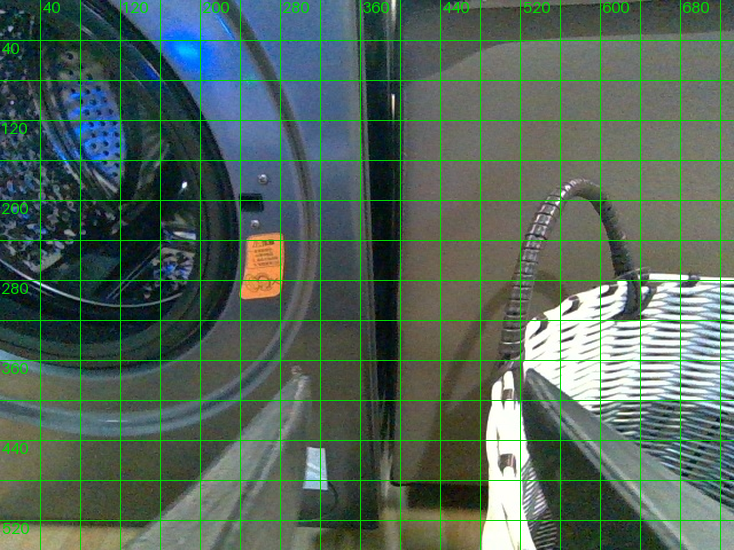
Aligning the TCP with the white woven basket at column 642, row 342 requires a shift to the right.
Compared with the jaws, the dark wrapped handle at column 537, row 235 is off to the right.
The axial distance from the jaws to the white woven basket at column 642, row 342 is 18.4 cm.
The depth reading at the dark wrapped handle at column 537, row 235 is 22.5 cm.
